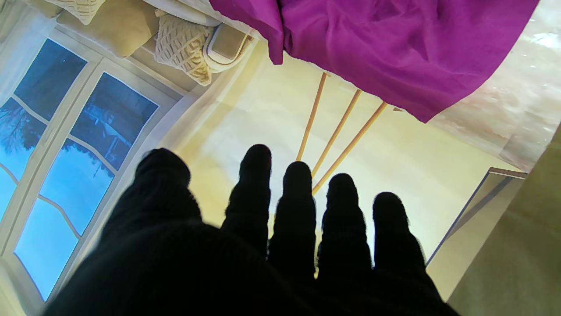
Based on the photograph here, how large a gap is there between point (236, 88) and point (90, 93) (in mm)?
455

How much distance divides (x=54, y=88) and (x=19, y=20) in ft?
0.942

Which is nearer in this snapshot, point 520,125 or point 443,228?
point 520,125

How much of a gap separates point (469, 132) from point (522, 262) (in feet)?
1.041

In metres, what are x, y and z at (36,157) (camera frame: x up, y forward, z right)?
(-0.010, 0.731, -0.765)

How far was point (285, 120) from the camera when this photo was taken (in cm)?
63.6

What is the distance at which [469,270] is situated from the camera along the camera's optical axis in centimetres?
16.7

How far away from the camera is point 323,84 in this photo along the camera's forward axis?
0.604 m

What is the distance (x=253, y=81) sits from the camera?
2.216ft

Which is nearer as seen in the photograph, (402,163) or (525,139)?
(525,139)

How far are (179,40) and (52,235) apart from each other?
0.700 meters

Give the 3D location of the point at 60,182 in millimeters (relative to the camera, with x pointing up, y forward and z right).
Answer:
(-84, 717, -676)

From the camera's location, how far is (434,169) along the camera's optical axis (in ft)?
1.607

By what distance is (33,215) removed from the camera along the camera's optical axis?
72.3cm

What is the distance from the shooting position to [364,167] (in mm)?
550

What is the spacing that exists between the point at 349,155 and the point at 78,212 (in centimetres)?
79.4

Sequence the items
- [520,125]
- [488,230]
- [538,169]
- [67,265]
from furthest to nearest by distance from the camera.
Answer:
[67,265], [488,230], [520,125], [538,169]

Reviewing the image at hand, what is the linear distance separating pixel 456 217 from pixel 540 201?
1.239 feet

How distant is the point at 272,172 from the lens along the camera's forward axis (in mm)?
637

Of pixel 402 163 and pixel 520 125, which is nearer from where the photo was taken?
pixel 520 125

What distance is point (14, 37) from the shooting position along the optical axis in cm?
76.8

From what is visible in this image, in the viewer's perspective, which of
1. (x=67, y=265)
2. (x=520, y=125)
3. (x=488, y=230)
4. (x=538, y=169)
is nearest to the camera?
(x=538, y=169)

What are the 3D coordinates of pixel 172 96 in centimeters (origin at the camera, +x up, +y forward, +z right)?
(16.6, 68.3, -31.6)
